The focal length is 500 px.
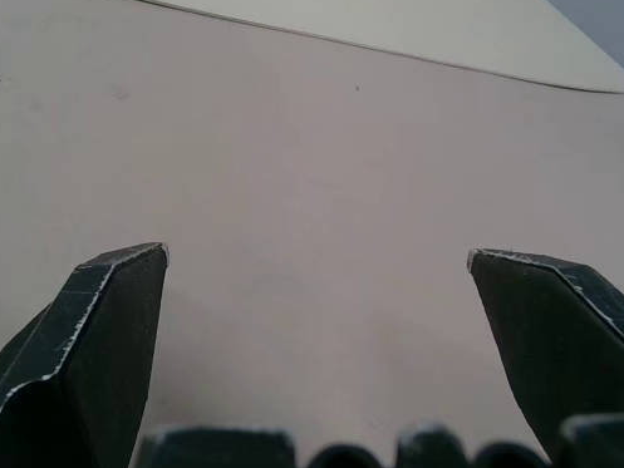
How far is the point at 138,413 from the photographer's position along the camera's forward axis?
0.079m

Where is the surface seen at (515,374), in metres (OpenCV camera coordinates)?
(0.036, 0.025, 0.088)

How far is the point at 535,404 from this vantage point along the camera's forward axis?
81 mm

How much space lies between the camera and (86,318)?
0.204 ft

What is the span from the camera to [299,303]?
5.39 inches

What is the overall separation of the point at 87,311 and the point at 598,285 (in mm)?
71

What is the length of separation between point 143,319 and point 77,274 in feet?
0.055

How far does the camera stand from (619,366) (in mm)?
63

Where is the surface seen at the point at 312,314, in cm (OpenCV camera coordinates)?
(0.0, 2.2, 13.6)

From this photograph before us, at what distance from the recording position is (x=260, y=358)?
0.119 meters

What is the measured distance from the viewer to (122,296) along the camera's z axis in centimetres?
7.2

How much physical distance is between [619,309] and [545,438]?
2.5cm

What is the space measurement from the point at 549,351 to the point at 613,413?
0.014 meters

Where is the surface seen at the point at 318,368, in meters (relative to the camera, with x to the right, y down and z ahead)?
(0.002, 0.034, 0.125)

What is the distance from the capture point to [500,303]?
0.093 meters

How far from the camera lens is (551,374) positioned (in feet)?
0.252
